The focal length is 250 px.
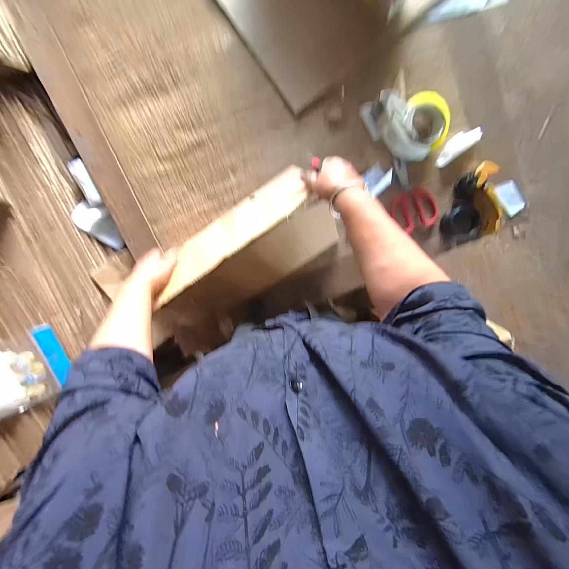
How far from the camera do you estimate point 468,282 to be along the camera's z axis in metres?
1.338

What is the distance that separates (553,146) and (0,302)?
2049 millimetres

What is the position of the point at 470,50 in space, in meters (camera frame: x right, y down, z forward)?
(0.408, -0.515, 0.550)

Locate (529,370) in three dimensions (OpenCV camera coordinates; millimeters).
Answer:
(200, 70, 204)

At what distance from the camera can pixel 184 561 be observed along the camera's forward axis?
0.447ft

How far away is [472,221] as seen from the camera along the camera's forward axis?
62.3cm

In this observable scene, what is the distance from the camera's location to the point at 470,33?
54.5cm

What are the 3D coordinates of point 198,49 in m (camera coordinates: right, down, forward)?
(-0.199, -0.542, 0.578)

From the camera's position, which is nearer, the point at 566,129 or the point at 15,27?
the point at 15,27

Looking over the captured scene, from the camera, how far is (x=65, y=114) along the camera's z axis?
60.7 cm

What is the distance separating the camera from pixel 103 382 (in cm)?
30.4

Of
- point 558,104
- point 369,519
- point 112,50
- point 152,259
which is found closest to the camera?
point 369,519

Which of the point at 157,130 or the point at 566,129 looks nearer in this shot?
the point at 157,130

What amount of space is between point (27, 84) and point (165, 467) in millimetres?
947

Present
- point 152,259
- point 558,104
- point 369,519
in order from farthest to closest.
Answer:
point 558,104 → point 152,259 → point 369,519

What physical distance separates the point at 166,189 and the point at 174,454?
63.8 centimetres

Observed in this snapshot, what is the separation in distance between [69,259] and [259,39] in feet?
2.252

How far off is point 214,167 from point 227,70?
21.4cm

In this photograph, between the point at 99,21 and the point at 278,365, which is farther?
the point at 99,21

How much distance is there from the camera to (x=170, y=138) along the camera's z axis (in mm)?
624

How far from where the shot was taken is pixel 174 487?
160 mm

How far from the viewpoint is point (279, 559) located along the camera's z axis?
0.132 m

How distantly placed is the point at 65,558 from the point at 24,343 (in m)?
0.620
